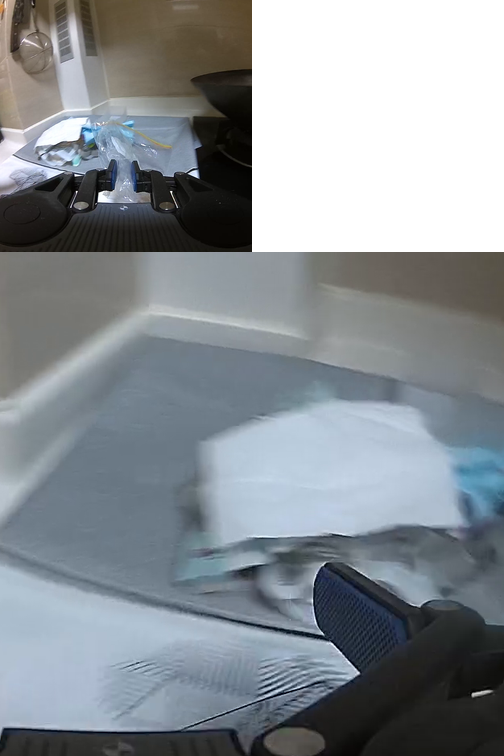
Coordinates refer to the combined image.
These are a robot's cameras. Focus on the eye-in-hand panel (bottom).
A straight line from the white paper at (330,474) to the spot at pixel (152,481) would be 12 cm long.
In the comparison between the spot at pixel (234,406) and the white paper at (330,474), the closer to the camera is the white paper at (330,474).
The distance between the lens and the spot at pixel (152,481) is 39 cm.
Comparing the spot at pixel (236,344) with the spot at pixel (63,565), the nearer to the camera is the spot at pixel (63,565).
Out of the spot at pixel (204,746) and the spot at pixel (176,601), the one further from the camera is the spot at pixel (176,601).
